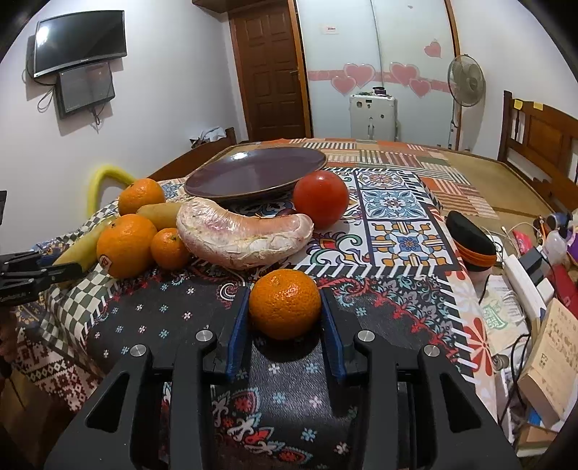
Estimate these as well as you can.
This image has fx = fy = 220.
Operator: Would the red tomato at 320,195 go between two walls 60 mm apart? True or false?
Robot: true
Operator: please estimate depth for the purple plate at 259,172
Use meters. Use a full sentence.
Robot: The purple plate at 259,172 lies at roughly 0.310 m from the camera.
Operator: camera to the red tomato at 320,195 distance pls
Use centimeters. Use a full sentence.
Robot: From the viewpoint of this photo, the red tomato at 320,195 is 17.0 cm away.
